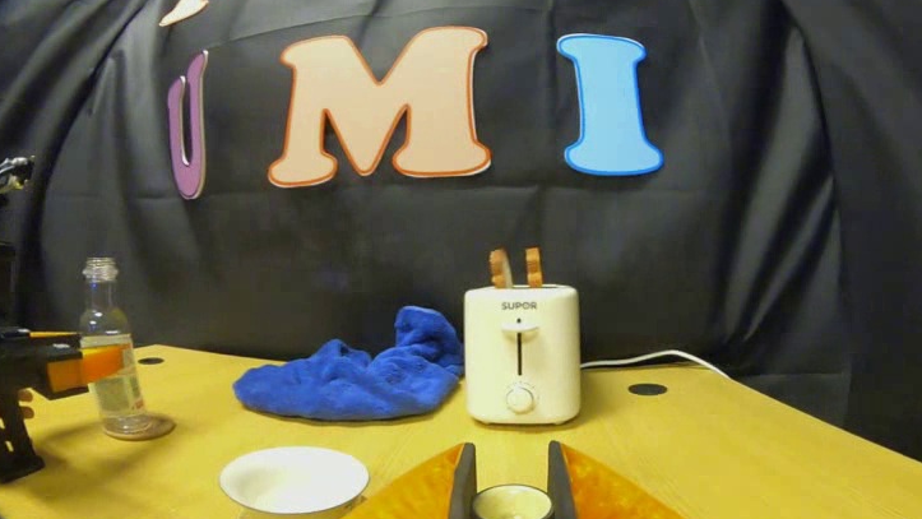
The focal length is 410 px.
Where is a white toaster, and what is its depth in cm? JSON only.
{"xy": [523, 361], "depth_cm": 43.1}
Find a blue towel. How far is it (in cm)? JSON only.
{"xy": [330, 387], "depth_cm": 44.4}
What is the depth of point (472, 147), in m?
0.635
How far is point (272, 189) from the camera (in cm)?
61.9
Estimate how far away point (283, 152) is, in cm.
60.9
